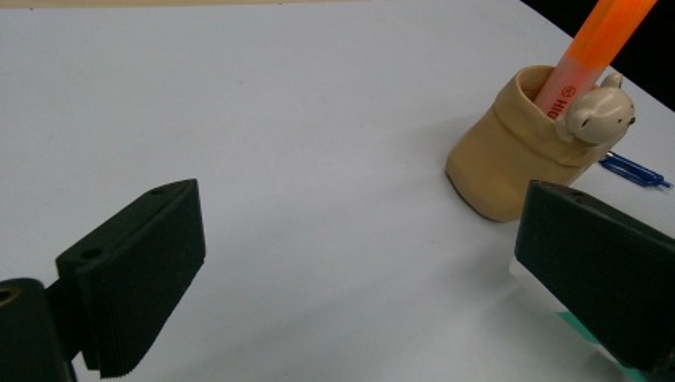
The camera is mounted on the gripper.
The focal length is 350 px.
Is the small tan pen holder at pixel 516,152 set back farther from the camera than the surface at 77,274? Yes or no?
Yes

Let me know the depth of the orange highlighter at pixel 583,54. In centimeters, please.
That's 20.0 centimeters.

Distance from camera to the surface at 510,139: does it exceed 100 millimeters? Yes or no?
Yes

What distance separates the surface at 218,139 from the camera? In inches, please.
I'd say 8.6 inches.

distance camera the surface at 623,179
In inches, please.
11.9 inches from the camera.

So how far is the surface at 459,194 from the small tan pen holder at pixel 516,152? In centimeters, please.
Just about 5.4 centimeters.

